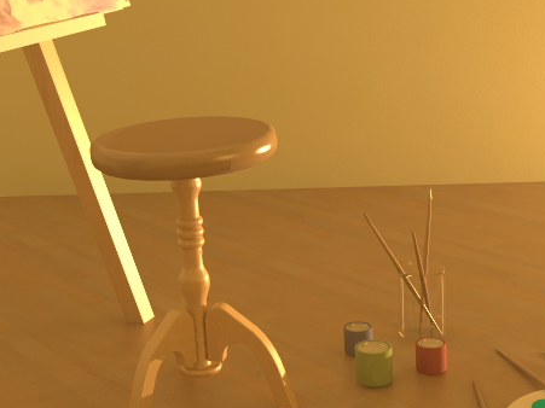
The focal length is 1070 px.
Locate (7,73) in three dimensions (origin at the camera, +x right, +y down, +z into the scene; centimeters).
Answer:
(-94, -47, 373)

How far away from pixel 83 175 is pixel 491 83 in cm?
161

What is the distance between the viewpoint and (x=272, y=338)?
2.44m

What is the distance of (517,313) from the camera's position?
8.27 feet

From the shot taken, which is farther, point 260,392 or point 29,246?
point 29,246

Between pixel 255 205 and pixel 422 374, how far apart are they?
140cm

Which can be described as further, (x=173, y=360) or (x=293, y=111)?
(x=293, y=111)

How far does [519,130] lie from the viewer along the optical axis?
358 cm

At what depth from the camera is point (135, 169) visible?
184cm

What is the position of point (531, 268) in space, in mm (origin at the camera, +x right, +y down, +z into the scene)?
(646, 164, 2809)

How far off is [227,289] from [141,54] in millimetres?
1193

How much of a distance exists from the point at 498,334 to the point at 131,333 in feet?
2.71

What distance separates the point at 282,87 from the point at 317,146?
23cm

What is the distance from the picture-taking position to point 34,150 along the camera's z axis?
149 inches

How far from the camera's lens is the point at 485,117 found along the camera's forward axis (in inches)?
141

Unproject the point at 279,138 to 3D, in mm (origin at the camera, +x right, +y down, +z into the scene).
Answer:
(22, -223, 3677)

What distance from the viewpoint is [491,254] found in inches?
115

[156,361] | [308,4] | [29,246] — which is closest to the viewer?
[156,361]

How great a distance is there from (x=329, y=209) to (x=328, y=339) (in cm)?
106

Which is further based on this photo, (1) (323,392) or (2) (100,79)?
(2) (100,79)

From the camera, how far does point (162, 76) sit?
3668 millimetres

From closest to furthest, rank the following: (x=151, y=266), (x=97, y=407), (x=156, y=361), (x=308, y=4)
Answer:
(x=156, y=361)
(x=97, y=407)
(x=151, y=266)
(x=308, y=4)

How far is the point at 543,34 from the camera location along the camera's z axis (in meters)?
3.49
